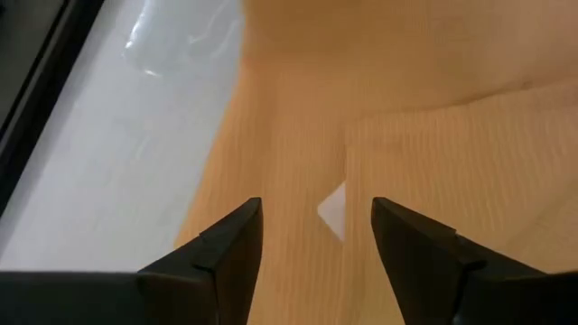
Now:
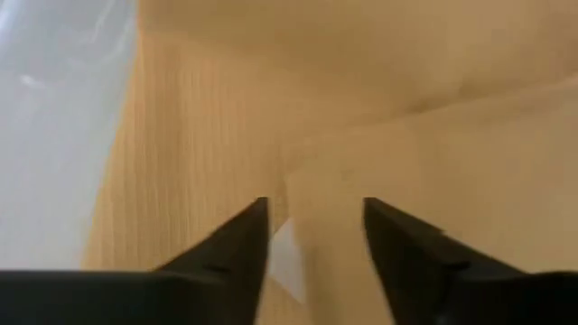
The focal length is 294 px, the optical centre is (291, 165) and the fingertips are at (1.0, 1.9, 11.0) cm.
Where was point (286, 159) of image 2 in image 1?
[348, 134]
